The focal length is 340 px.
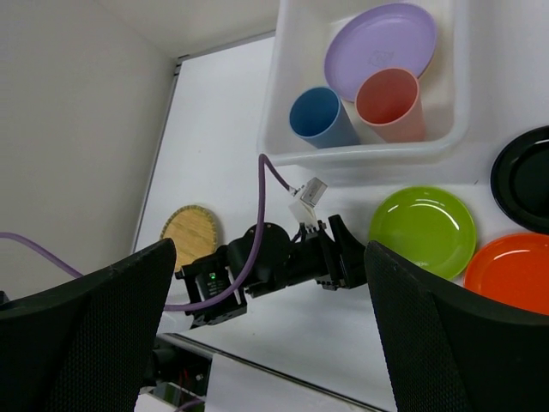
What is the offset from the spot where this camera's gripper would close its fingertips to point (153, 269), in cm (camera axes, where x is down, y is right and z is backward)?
(0.5, -4.1, 2.6)

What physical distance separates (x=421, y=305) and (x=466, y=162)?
1.601ft

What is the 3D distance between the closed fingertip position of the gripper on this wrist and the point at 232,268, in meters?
0.253

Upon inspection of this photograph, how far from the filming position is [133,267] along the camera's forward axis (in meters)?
0.108

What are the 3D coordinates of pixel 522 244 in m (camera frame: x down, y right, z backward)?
(0.053, 0.314, -0.434)

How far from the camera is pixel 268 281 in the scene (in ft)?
1.358

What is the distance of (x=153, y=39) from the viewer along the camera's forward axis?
91.4cm

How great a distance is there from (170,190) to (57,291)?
30.97 inches

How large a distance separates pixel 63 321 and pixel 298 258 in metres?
0.386

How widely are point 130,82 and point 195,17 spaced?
24.7 centimetres

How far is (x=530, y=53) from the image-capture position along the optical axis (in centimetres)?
49.6

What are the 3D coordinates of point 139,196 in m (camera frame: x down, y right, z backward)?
(-0.018, -0.394, -0.928)

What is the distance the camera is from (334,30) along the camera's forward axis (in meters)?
0.690

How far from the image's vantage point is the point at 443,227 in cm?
49.5

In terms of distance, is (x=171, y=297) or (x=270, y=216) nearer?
(x=171, y=297)

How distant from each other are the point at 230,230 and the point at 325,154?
309mm

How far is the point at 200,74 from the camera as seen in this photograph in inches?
35.22

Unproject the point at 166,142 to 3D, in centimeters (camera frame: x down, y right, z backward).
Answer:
(-16.4, -30.8, -89.7)

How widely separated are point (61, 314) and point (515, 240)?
1.679ft

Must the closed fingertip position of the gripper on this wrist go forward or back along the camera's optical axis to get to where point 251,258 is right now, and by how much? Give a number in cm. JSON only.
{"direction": "forward", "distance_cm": 22.5}

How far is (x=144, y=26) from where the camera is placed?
2.845 ft

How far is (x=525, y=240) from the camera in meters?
0.433

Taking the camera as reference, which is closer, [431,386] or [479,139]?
[431,386]

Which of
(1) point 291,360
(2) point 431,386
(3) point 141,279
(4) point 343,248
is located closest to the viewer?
(2) point 431,386

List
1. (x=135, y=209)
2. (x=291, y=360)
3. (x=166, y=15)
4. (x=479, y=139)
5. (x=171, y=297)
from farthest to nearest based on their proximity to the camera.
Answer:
1. (x=135, y=209)
2. (x=166, y=15)
3. (x=291, y=360)
4. (x=479, y=139)
5. (x=171, y=297)

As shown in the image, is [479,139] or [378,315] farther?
[479,139]

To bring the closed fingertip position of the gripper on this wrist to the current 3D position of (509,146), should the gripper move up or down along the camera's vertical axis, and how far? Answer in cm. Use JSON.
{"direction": "up", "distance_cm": 9.9}
